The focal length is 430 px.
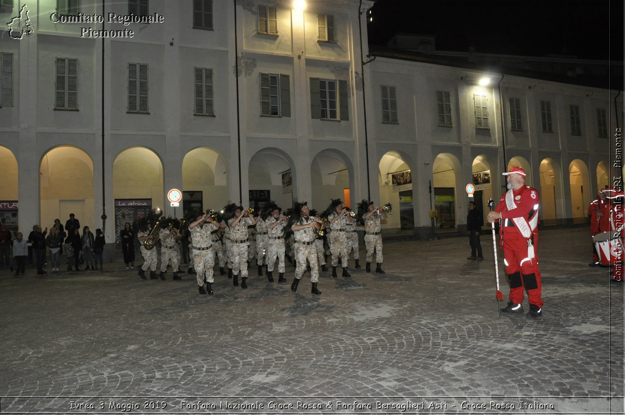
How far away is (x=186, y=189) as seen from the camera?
25.8 metres

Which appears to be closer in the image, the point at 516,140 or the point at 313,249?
the point at 313,249

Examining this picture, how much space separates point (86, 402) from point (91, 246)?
47.8ft

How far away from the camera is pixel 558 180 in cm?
3331

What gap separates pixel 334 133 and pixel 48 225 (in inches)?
660

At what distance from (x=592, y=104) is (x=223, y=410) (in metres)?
40.2

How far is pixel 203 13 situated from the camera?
75.2ft

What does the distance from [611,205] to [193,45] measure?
20.0m

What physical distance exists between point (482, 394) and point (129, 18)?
77.6 feet

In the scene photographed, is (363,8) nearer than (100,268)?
No

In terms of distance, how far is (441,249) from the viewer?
67.2 feet

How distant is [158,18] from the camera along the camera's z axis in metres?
22.0

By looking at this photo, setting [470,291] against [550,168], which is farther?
[550,168]

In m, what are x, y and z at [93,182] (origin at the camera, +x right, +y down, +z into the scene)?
(-11.40, -1.32, 22.12)

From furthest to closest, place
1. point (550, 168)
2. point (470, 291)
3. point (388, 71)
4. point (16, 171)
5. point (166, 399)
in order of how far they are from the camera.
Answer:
1. point (550, 168)
2. point (388, 71)
3. point (16, 171)
4. point (470, 291)
5. point (166, 399)

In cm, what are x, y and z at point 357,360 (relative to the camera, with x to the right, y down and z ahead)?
(53, 182, 504)

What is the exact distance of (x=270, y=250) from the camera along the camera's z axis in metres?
12.5

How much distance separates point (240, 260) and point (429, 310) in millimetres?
5594

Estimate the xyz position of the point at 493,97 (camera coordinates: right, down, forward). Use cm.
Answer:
(1299, -793, 3050)

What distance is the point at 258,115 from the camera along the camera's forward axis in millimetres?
23547

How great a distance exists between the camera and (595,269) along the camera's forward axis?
11211 millimetres

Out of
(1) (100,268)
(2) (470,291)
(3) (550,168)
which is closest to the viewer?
(2) (470,291)

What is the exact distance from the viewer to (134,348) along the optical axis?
594cm
